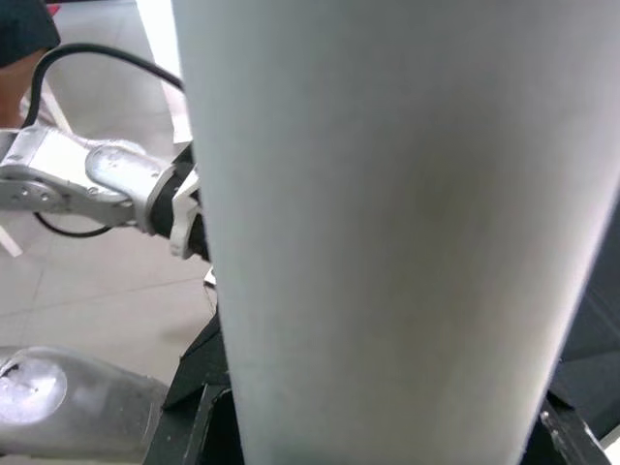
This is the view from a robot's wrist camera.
Tell me how far into the scene the leg seen at [388, 233] sits, measured from the camera.
Answer: Approximately 4.4 centimetres.
How far is the spot at [31, 153] from where the picture was taken?
Answer: Approximately 24.8 centimetres.
Which is the more faraway one, the spot at [207, 350] or the spot at [350, 25]?
Answer: The spot at [207, 350] lies farther out.
Report the point-to-point distance between the leg seen at [388, 233] and the spot at [50, 438].
Answer: approx 38.0 centimetres
How far is the spot at [214, 260] from the spot at [350, 25]?
Answer: Estimated: 3.6 centimetres.
Next, the distance between the spot at [400, 377] and the spot at [207, 350].
Answer: I'd say 3.7 centimetres.
What distance separates the spot at [407, 201] from the camera?
Answer: About 4.2 centimetres from the camera.
